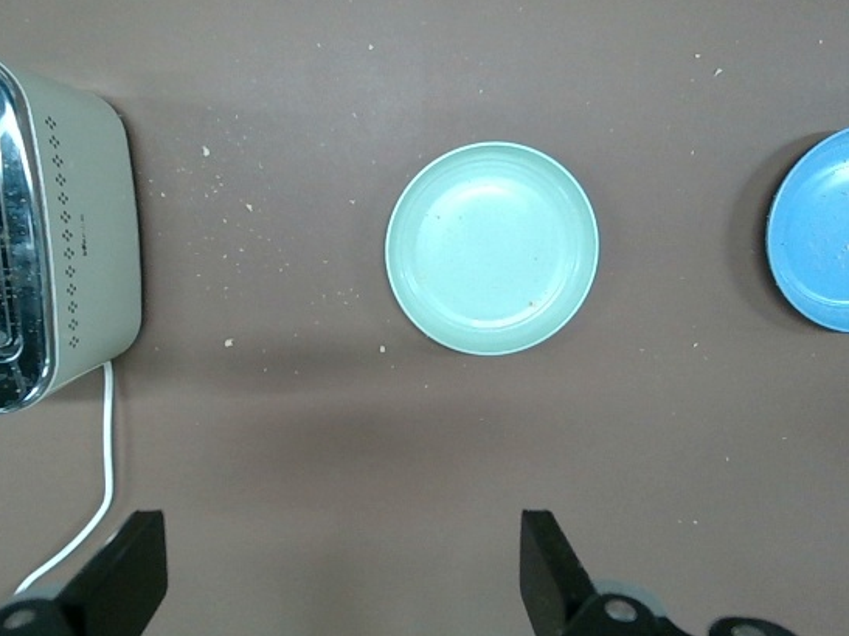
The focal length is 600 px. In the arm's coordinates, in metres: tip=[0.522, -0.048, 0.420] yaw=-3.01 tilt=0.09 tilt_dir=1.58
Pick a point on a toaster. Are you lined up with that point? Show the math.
Toaster: pixel (48, 145)
Spot straight below the gripper: (378, 280)
Error right in the image ≈ -0.222 m
Error up in the image ≈ 0.123 m
Image right, in the arm's axes = (cos(yaw), sin(yaw)) = (cos(-3.01), sin(-3.01)) = (-0.991, -0.131)
Image up, in the arm's axes = (-sin(yaw), cos(yaw)) = (0.131, -0.991)
Move = error right × image right + error up × image up = -0.222 × (-0.991, -0.131) + 0.123 × (0.131, -0.991) = (0.236, -0.093) m
Target = tip + move = (0.522, -0.048) + (0.236, -0.093) = (0.758, -0.141) m
Distance to move = √(0.236² + (-0.093)²) = 0.254 m
Lined up (within 0.02 m)? 0.254 ≥ 0.02, so no
